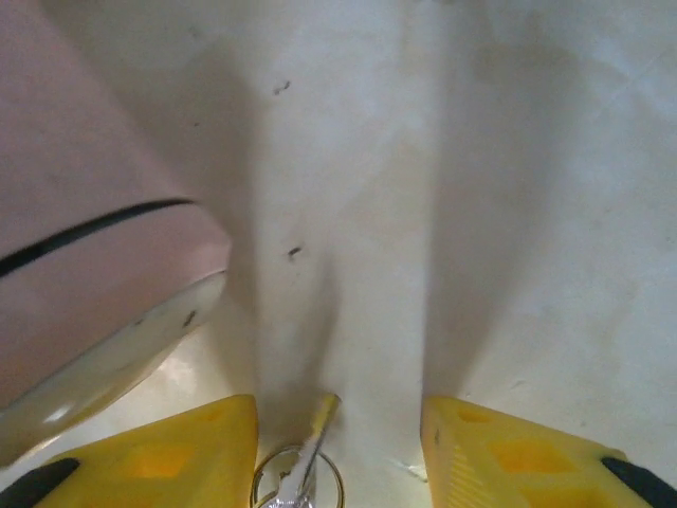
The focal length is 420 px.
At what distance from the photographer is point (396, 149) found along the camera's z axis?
93mm

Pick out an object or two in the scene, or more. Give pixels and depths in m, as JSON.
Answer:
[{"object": "key", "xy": [319, 425], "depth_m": 0.095}]

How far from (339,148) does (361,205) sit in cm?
1.4

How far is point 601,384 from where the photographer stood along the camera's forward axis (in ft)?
0.31

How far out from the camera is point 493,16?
91mm

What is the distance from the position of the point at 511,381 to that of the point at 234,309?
0.07 metres

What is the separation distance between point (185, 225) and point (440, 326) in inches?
2.40

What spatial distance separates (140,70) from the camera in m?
0.09

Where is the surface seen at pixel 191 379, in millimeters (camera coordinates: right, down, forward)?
(-34, 28, 95)

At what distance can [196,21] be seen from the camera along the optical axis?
3.64 inches

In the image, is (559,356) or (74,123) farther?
(559,356)

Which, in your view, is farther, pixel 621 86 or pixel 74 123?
pixel 621 86

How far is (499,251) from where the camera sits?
9.3 cm

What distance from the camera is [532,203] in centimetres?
9.3

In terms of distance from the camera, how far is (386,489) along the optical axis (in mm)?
96

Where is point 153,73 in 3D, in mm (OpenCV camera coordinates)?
(-42, -42, 93)

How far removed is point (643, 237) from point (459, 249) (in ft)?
0.14
